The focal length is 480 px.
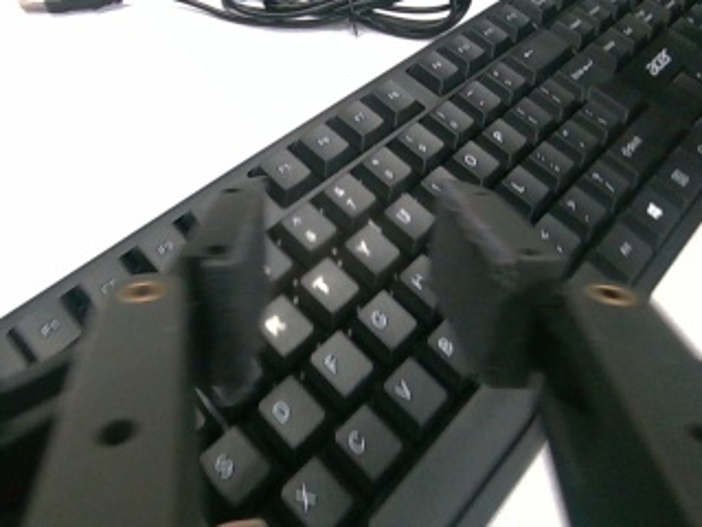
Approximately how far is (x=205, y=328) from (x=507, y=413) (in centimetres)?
9.0

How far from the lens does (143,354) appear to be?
63 millimetres

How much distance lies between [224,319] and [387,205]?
0.092 meters

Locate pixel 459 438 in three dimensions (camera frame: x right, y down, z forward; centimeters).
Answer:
(2.9, 4.6, 12.8)

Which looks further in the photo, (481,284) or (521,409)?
(521,409)

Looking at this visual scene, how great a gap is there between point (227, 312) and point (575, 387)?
56 mm

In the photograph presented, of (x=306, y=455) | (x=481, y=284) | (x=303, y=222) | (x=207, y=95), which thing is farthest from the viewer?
(x=207, y=95)

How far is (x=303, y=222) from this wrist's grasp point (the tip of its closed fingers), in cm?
4.4

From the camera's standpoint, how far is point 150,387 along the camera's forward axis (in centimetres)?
5.8

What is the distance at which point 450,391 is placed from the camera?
13.5cm

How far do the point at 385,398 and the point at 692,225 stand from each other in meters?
0.139

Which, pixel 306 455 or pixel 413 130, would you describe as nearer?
pixel 306 455

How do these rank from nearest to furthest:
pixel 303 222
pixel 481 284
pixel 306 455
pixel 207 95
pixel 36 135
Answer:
pixel 481 284 < pixel 306 455 < pixel 303 222 < pixel 36 135 < pixel 207 95

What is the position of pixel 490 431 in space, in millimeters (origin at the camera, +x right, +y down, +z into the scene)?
(37, 45, 131)

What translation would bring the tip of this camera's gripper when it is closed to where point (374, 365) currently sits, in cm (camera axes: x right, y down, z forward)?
(0.9, 3.3, 2.6)

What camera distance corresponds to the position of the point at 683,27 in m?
0.249

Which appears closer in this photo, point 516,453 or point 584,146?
point 516,453

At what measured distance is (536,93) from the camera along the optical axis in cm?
19.9

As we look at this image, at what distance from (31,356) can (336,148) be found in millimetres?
112

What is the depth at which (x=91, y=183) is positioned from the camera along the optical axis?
0.168 m

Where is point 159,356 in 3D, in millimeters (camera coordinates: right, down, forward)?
(-26, 13, 63)

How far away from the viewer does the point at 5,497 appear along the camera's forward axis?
5.9 centimetres

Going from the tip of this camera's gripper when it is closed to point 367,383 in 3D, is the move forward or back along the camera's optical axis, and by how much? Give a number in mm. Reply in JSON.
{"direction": "forward", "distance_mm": 24}

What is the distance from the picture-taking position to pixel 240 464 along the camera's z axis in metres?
0.114

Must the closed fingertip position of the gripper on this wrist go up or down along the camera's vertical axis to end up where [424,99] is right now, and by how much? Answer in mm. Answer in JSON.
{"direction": "up", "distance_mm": 60}

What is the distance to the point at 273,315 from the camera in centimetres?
13.3

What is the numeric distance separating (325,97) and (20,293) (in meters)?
0.142
